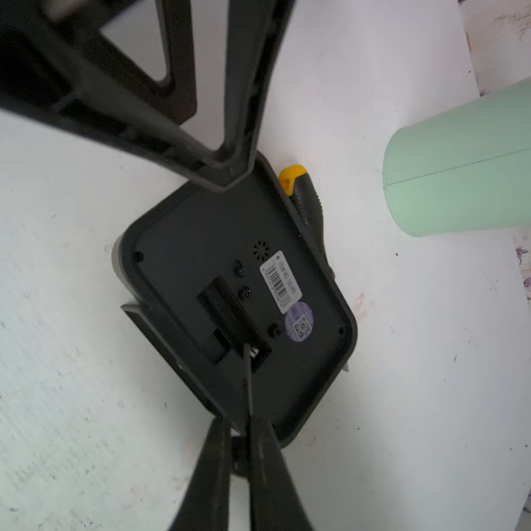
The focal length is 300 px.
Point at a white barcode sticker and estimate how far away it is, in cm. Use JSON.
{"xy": [275, 270], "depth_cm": 17.8}
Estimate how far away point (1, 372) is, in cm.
14.3
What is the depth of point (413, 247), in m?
0.31
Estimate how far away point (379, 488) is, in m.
0.28
